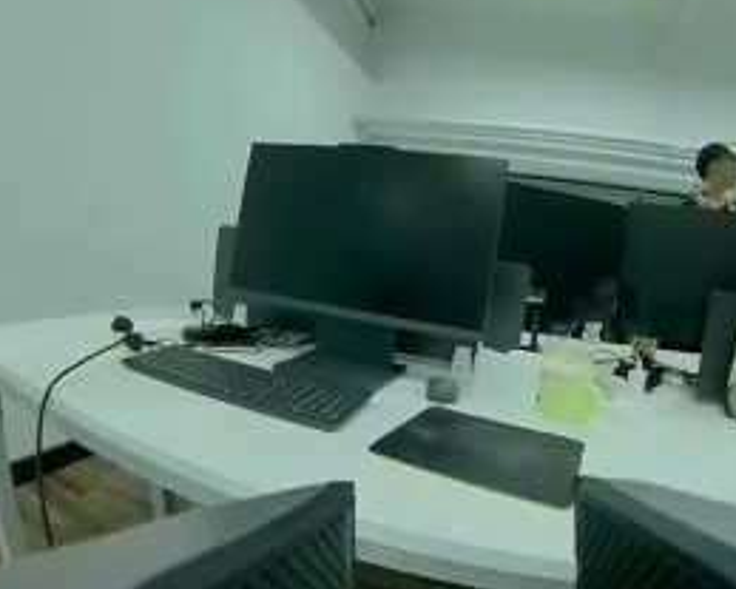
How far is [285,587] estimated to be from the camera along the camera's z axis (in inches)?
3.41

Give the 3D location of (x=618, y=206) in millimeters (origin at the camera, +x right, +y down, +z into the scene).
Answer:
(713, -255, 1073)

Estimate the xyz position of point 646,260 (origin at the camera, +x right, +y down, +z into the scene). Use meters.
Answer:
(0.714, -0.084, 0.947)

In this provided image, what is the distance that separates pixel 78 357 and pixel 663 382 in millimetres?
1226

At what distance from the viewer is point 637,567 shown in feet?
0.241

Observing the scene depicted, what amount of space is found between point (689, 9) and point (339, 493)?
4.056m

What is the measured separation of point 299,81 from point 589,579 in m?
3.291

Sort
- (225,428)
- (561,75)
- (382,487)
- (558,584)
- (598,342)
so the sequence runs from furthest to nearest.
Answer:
1. (561,75)
2. (598,342)
3. (225,428)
4. (382,487)
5. (558,584)

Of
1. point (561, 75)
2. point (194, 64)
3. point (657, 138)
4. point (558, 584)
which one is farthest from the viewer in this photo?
point (561, 75)

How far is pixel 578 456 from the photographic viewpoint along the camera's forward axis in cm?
51.7

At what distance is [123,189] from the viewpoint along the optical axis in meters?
1.776

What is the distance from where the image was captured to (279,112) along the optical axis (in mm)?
2766

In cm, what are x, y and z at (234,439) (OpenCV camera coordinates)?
(-16.7, 17.7, 52.5)

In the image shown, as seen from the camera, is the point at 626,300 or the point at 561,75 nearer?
the point at 626,300

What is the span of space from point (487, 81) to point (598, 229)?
117.81 inches

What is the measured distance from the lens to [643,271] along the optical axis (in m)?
0.951

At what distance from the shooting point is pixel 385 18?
153.62 inches

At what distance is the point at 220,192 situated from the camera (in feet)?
7.750

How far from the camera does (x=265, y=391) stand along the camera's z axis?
0.656 meters

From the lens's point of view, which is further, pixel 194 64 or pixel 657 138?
pixel 657 138

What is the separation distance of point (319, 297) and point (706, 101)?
3840 mm

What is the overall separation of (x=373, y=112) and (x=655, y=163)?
2.600 m

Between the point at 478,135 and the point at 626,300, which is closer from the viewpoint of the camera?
the point at 626,300
